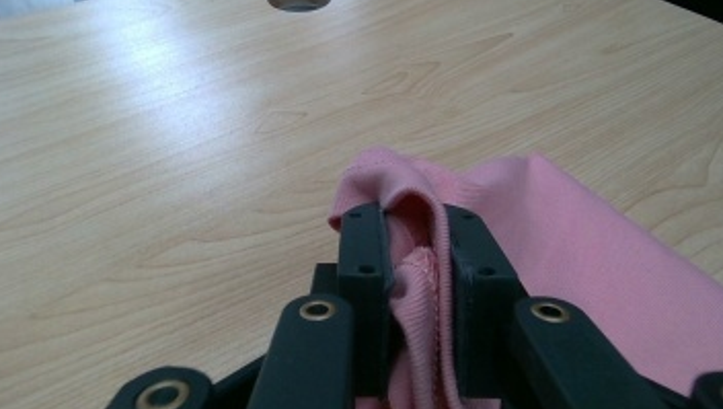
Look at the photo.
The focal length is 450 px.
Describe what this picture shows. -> A black two-fingered gripper is pinching a piece of pink fabric above a light tabletop with a wood grain pattern.
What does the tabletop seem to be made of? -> It seems to be made of wood or a wood-look laminate.
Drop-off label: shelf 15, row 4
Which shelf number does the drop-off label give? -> The label gives shelf 15.
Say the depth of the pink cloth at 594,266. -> Maybe 15.2 centimetres.
